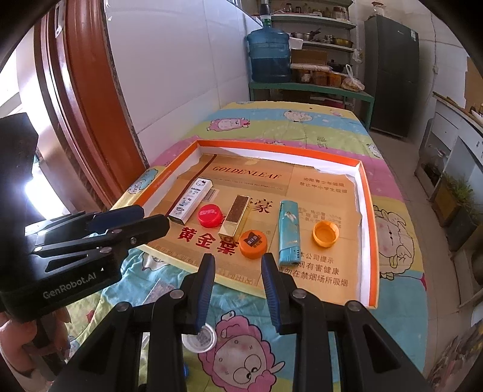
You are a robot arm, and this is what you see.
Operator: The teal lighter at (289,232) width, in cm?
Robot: 2.3 cm, roughly.
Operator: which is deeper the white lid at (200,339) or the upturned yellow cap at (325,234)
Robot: The farther one is the upturned yellow cap.
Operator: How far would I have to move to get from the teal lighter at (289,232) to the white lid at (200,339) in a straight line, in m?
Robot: About 0.140 m apart.
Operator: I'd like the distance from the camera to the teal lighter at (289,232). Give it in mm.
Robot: I'd estimate 191 mm.
